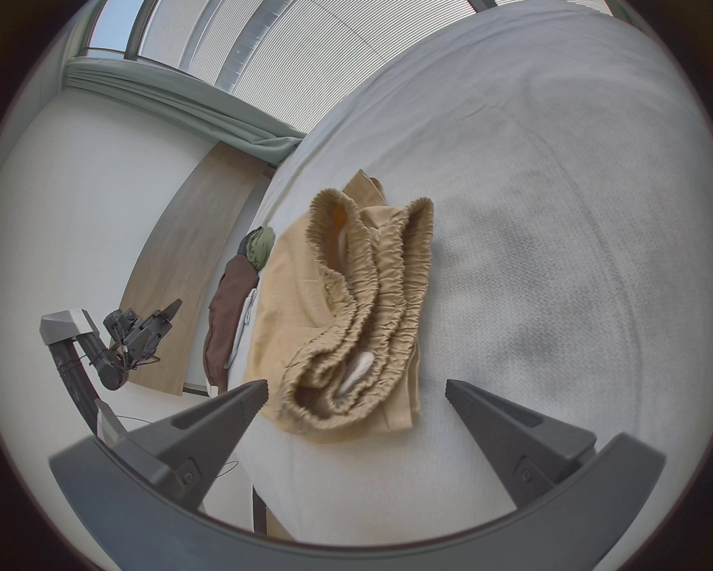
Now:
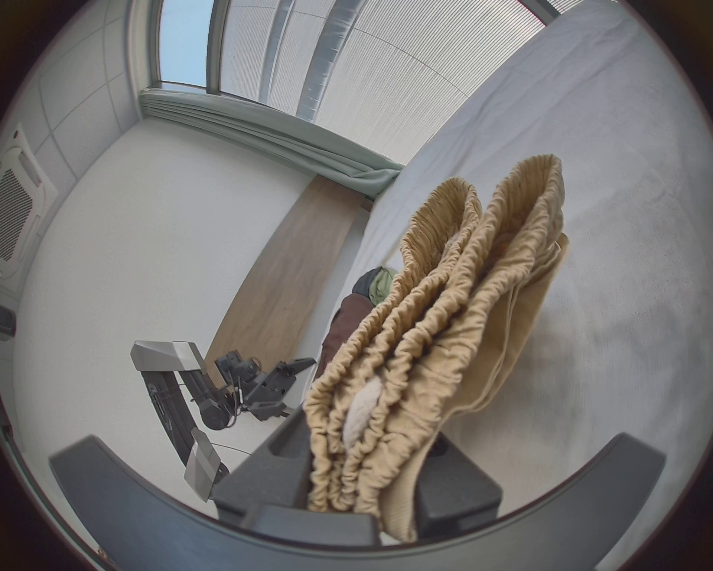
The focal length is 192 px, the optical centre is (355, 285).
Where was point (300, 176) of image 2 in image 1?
[201, 143]
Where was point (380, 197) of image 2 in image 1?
[280, 166]
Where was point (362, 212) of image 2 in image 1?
[263, 179]
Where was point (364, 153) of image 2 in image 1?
[267, 120]
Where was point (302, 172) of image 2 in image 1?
[204, 139]
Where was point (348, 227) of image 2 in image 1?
[246, 195]
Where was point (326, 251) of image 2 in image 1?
[222, 220]
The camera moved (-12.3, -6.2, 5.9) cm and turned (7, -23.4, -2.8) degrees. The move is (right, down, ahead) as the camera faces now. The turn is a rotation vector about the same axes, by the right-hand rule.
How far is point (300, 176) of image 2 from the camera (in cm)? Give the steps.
In image 1: (201, 143)
Lens distortion: too large to triangulate
Estimated depth ≈ 125.2 cm
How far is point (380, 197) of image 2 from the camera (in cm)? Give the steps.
In image 1: (280, 166)
Lens distortion: too large to triangulate
Estimated depth ≈ 121.4 cm
